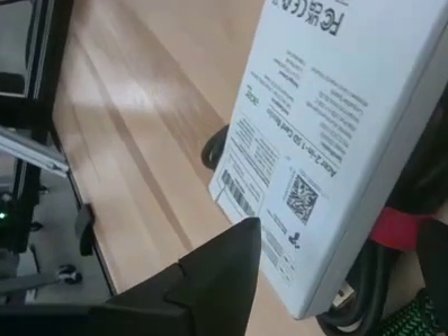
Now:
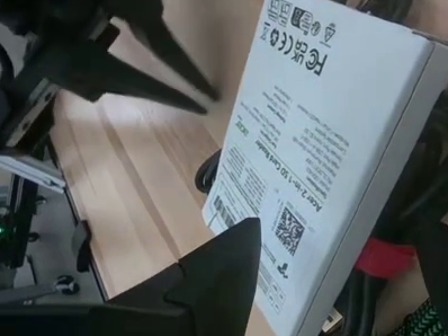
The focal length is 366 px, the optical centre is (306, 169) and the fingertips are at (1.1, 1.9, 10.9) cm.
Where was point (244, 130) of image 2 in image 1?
[254, 99]
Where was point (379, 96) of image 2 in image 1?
[400, 52]
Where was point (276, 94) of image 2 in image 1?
[288, 59]
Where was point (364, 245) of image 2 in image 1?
[378, 215]
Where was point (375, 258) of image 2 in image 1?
[390, 229]
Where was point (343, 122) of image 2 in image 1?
[361, 82]
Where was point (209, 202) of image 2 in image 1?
[217, 177]
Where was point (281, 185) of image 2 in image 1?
[294, 152]
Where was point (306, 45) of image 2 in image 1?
[321, 5]
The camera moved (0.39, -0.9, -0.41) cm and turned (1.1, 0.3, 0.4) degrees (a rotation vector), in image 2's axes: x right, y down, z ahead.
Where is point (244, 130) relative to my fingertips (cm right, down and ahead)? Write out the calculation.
In image 1: (254, 99)
Lens distortion: small
Without the rotation = (254, 99) rotated by (-1.1, -0.3, -0.4) degrees = (252, 107)
Parallax in y = 107 − 130 = -23 px
Pixels from centre = 107 − 169 = -62 px
Depth = (focal length × move down − pixels from centre × move ahead) / parallax = (366 × (-0.9) − (-62) × (-0.41)) / (-23) = (-329.4 − 25.42) / (-23) = -354.82 / (-23) = 15.4 cm
Right of the camera = (x − centre x) × depth / focal length = (244 − 306) × 15.4 / 366 = -2.6 cm
Down from the camera = (y − centre y) × depth / focal length = (130 − 169) × 15.4 / 366 = -1.6 cm
From the fingertips = (right, down, depth) − fingertips = (-2.6, -1.6, 15.4) − (1.1, 1.9, 10.9) = (-3.7, -3.5, 4.5) cm
Between the fingers? no
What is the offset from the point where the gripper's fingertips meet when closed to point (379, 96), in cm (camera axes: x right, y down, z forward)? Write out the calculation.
In image 1: (400, 52)
Lens distortion: small
Without the rotation = (400, 52) rotated by (-1.1, -0.3, -0.4) degrees = (397, 59)
Parallax in y = 59 − 96 = -37 px
Pixels from centre = 59 − 169 = -110 px
Depth = (focal length × move down − pixels from centre × move ahead) / parallax = (366 × (-0.9) − (-110) × (-0.41)) / (-37) = (-329.4 − 45.1) / (-37) = -374.5 / (-37) = 10.1 cm
Right of the camera = (x − centre x) × depth / focal length = (379 − 306) × 10.1 / 366 = 2.0 cm
Down from the camera = (y − centre y) × depth / focal length = (96 − 169) × 10.1 / 366 = -2.0 cm
From the fingertips = (right, down, depth) − fingertips = (2.0, -2.0, 10.1) − (1.1, 1.9, 10.9) = (0.9, -3.9, -0.8) cm
Between the fingers? no
